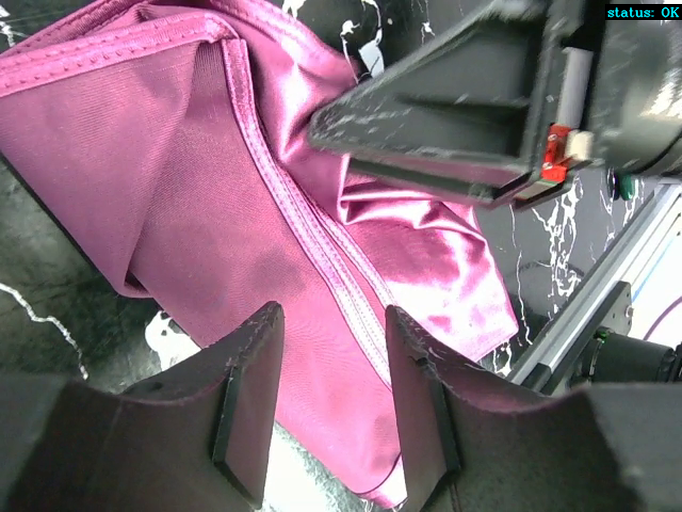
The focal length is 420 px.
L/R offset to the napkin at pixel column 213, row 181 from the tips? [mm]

left: 42

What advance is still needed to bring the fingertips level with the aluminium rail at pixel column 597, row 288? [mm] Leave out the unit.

170

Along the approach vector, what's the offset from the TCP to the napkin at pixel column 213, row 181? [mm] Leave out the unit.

30

